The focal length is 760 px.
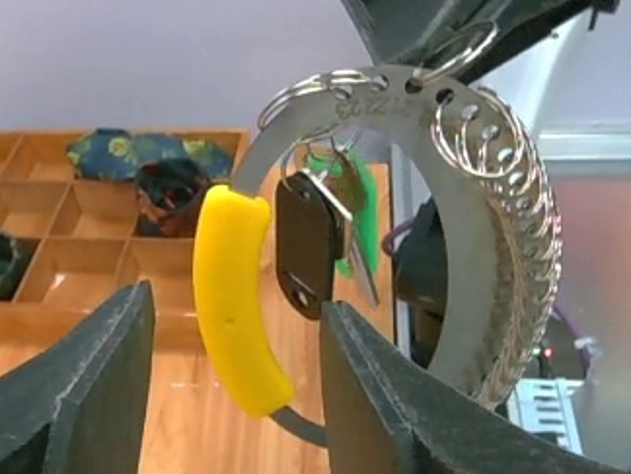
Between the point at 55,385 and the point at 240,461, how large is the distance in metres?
0.514

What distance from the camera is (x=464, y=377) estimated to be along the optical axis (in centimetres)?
19.5

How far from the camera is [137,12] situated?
785 millimetres

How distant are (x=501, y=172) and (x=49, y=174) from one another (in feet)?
2.397

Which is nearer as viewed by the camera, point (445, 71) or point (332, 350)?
point (332, 350)

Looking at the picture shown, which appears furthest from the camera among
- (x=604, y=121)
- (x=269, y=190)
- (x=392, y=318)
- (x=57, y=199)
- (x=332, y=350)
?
(x=604, y=121)

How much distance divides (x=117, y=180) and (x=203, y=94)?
0.164m

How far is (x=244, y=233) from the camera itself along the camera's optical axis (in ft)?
0.611

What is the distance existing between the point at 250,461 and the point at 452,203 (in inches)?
17.70

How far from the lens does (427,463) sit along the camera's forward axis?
0.239 ft

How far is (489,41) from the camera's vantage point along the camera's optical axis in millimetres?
182

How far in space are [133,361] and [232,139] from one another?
0.701m

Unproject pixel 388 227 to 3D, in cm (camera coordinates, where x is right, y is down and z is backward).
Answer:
(7.1, -1.0, -76.8)

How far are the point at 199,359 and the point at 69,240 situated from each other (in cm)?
17.5

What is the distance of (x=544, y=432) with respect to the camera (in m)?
0.595

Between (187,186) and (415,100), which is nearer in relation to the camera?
(415,100)

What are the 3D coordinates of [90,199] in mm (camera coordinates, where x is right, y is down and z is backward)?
(-234, -39, -773)

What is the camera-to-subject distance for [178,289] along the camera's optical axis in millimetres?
709

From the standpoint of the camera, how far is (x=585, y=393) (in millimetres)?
619

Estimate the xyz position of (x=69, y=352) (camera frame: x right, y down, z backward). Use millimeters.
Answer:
(-35, 16, -105)

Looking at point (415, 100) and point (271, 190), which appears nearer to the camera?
point (415, 100)

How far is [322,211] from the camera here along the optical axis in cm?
18.7

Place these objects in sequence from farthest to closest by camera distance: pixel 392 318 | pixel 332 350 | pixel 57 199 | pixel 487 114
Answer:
pixel 57 199 → pixel 392 318 → pixel 487 114 → pixel 332 350
